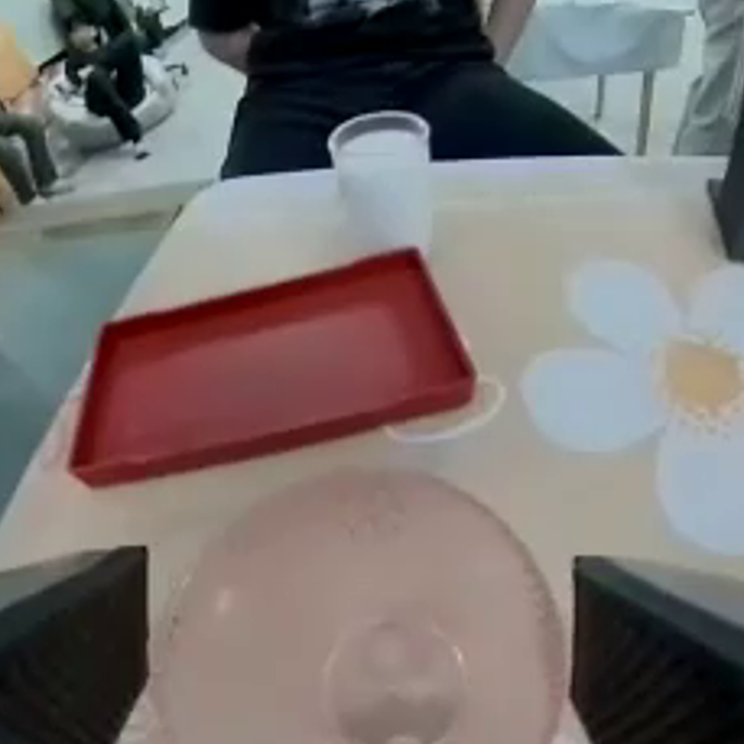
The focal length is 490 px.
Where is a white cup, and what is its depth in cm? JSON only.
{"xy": [378, 173], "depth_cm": 25.3}
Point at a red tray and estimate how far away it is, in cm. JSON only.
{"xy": [274, 368], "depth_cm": 25.1}
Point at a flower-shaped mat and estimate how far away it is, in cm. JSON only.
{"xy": [703, 394], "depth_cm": 19.9}
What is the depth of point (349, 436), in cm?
21.9
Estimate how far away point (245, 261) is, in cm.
32.4
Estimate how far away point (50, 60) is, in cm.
320.1
